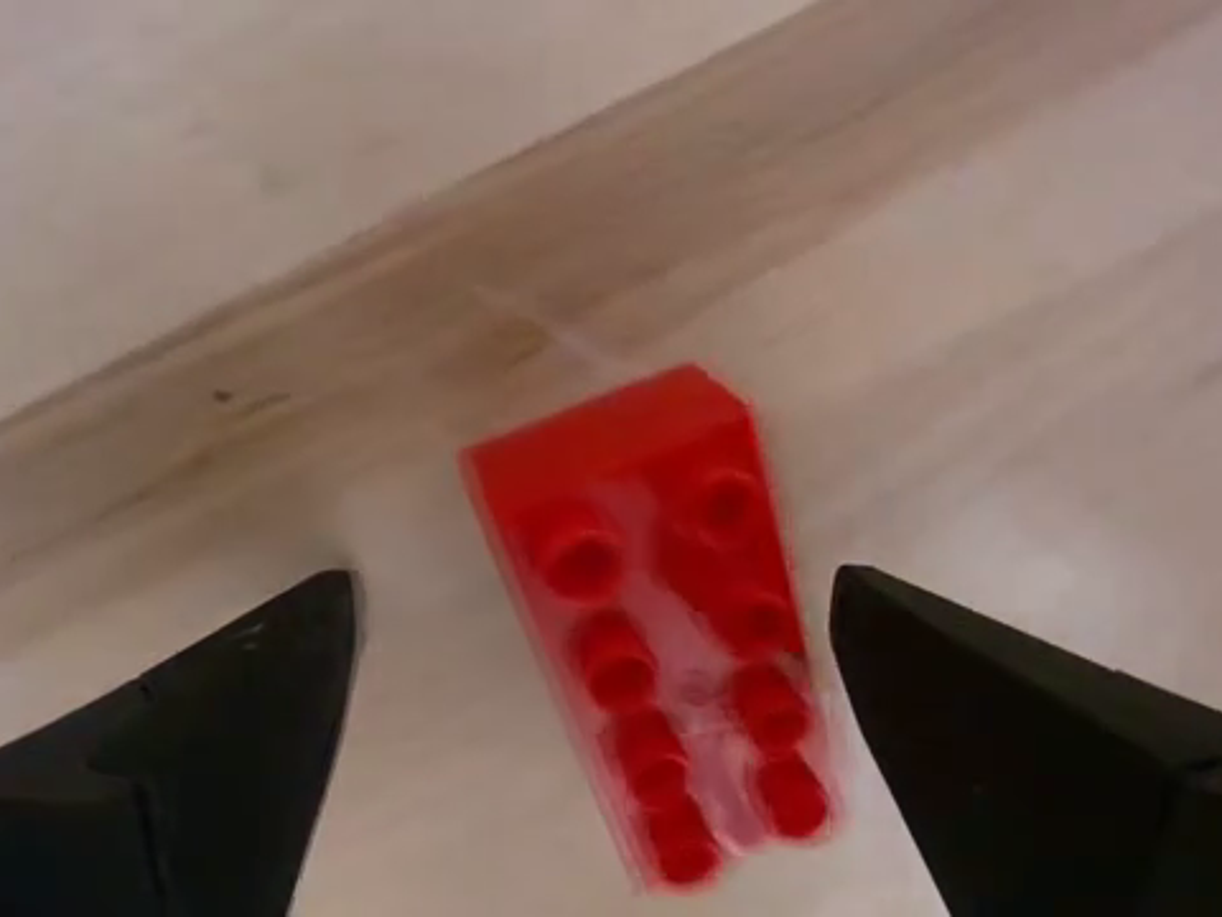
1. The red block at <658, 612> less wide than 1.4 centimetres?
No.
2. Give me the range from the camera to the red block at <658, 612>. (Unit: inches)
3.8 inches.
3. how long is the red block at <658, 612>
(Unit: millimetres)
64 millimetres.
